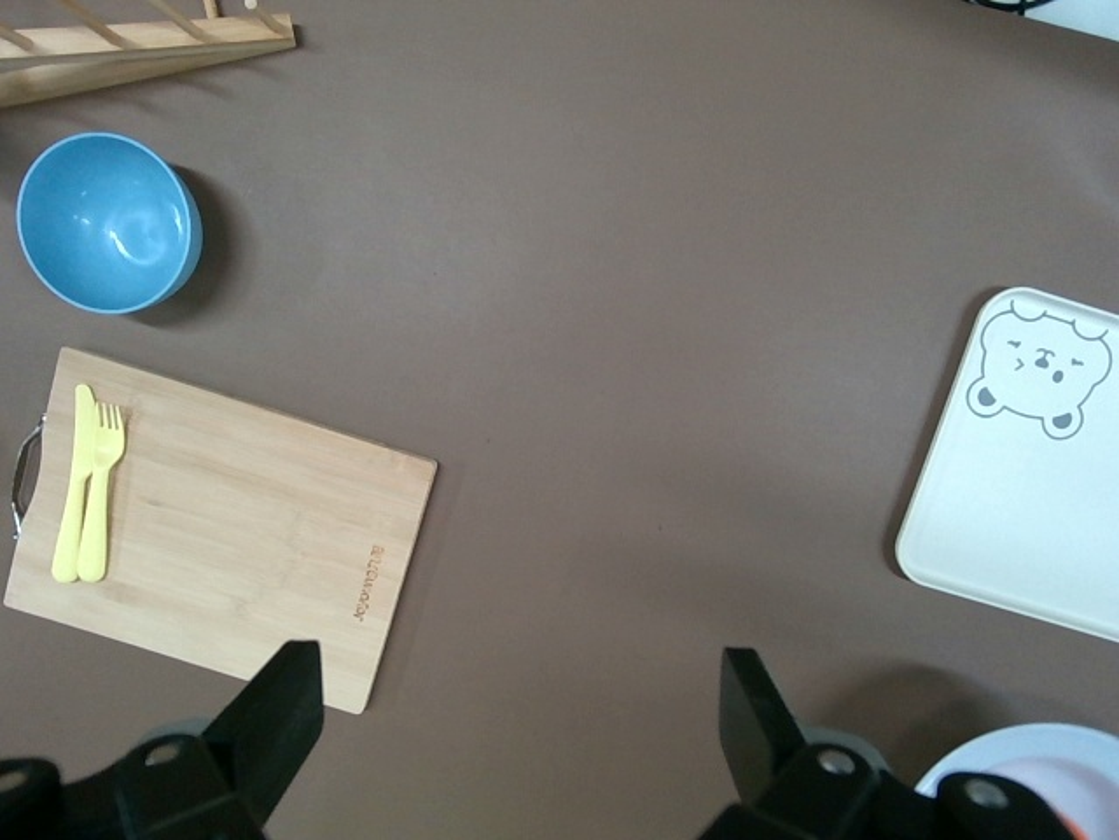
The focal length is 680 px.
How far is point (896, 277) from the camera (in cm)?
56.9
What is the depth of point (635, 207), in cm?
56.3
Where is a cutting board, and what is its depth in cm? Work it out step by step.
Location: (266, 525)
Opposite edges: (38, 477), (401, 589)
Size in the image = √((401 − 38)² + (589 − 477)²) = 380 px
True size ≈ 32.6 cm
Depth = focal length × true size ÷ size in the image = 680 × 32.6 ÷ 380 = 58.3 cm
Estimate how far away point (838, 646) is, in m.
0.60
